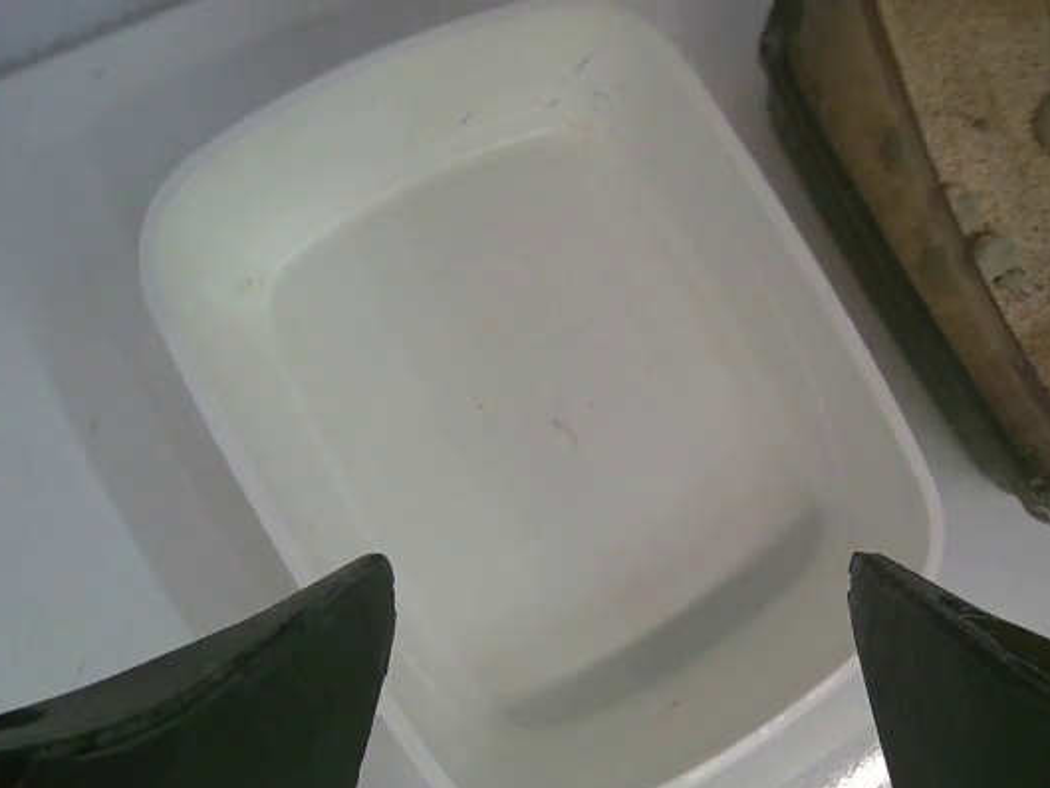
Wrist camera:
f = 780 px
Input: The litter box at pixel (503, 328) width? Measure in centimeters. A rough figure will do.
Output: about 28 cm
